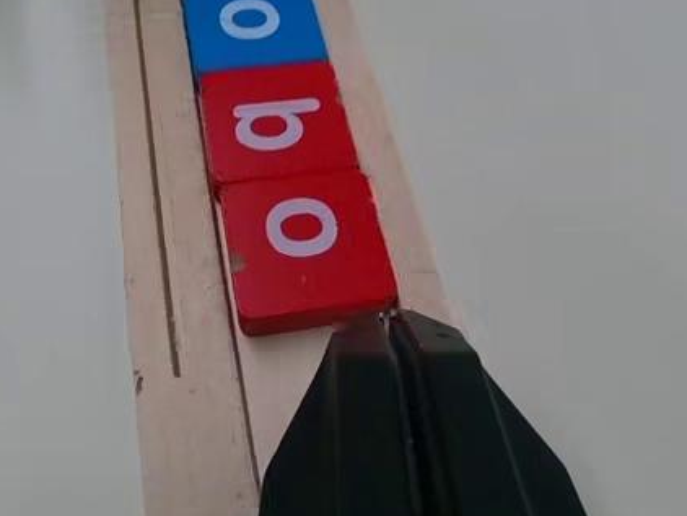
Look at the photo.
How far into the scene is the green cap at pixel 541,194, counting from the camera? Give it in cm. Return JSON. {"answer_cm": null}
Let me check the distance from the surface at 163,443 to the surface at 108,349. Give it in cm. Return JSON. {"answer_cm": 2.4}
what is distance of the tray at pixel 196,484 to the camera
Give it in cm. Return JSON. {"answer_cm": 11.1}
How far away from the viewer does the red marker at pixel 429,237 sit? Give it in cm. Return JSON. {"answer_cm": null}
